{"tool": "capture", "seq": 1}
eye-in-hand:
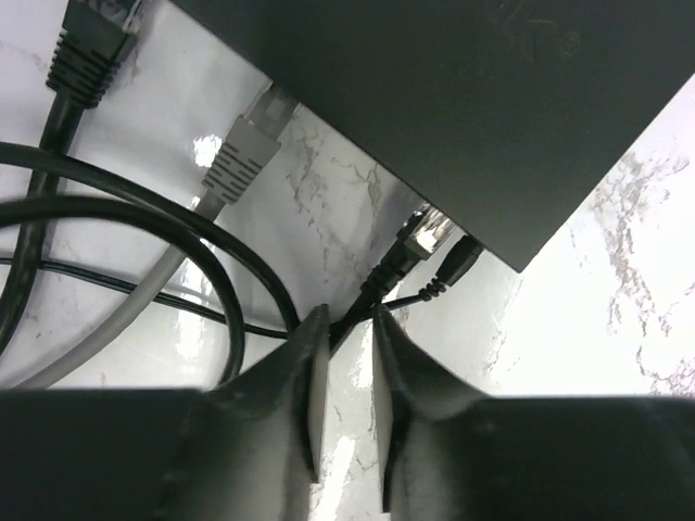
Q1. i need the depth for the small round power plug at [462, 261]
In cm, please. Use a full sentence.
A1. From the viewpoint of this photo, the small round power plug at [462, 261] is 13.5 cm away.

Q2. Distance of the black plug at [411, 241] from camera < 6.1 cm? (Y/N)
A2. N

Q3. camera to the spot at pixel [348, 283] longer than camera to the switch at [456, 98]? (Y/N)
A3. Y

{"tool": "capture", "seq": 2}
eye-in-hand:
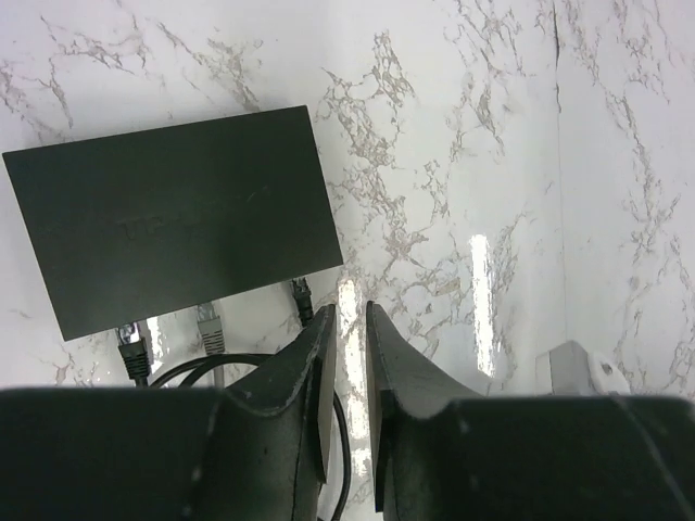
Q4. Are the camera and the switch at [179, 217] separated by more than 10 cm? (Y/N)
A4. Y

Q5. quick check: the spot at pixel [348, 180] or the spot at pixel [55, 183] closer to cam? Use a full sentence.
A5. From the camera's viewpoint, the closer of the spot at pixel [348, 180] and the spot at pixel [55, 183] is the spot at pixel [55, 183].

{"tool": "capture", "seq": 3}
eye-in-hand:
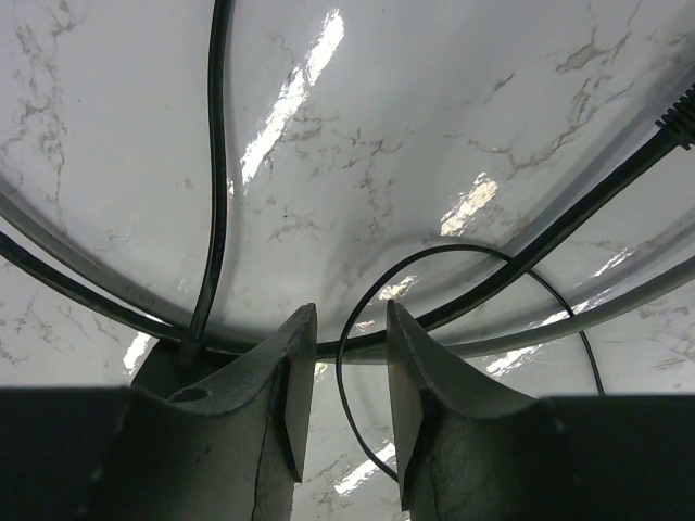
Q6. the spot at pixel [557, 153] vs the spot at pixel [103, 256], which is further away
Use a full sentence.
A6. Of the spot at pixel [557, 153] and the spot at pixel [103, 256], the one farther from the camera is the spot at pixel [103, 256].

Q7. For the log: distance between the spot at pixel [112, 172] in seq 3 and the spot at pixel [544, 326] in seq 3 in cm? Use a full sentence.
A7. The direct distance between the spot at pixel [112, 172] in seq 3 and the spot at pixel [544, 326] in seq 3 works out to 16.8 cm.

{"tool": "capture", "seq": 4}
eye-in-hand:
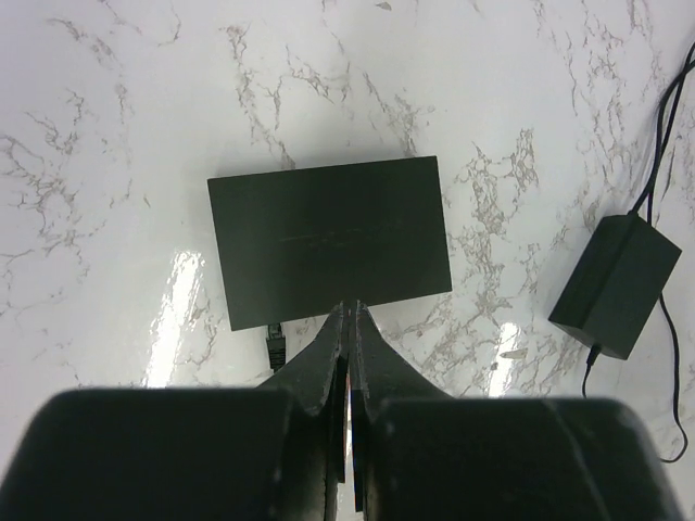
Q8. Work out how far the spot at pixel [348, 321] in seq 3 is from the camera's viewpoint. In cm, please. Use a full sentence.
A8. Measured from the camera, the spot at pixel [348, 321] in seq 3 is 16.6 cm away.

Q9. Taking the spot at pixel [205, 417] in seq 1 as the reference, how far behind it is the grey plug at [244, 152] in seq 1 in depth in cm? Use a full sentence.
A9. From the camera, the grey plug at [244, 152] in seq 1 is more distant than the spot at pixel [205, 417] in seq 1 by 8.0 cm.

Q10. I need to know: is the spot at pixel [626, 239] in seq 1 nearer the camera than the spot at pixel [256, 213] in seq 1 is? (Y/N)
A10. N

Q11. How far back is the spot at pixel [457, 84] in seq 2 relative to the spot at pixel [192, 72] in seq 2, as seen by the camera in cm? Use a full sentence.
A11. The additional distance from the camera to the spot at pixel [457, 84] in seq 2, beyond the spot at pixel [192, 72] in seq 2, is 5.8 cm.

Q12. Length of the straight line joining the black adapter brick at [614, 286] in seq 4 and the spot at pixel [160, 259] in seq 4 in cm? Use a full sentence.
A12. The distance from the black adapter brick at [614, 286] in seq 4 to the spot at pixel [160, 259] in seq 4 is 34.0 cm.

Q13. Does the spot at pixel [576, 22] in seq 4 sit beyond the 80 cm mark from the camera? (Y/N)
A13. N

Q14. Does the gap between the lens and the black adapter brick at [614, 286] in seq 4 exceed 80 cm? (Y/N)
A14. N

